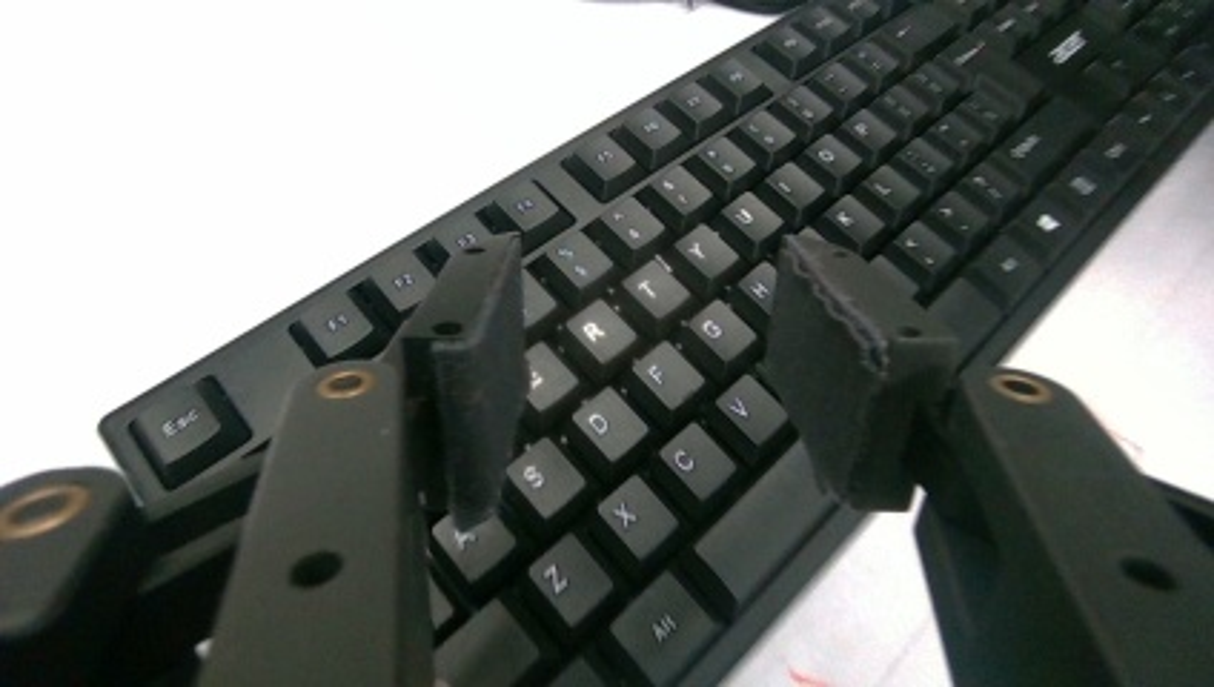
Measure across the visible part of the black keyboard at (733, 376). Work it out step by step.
Physical span ≈ 13.1 cm
Opposite edges: (589, 129), (834, 550)
Span in the image = √((834 - 589)² + (550 - 129)²) = 487 px
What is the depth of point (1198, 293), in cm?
20.3
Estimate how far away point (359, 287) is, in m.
0.153
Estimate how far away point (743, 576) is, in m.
0.130
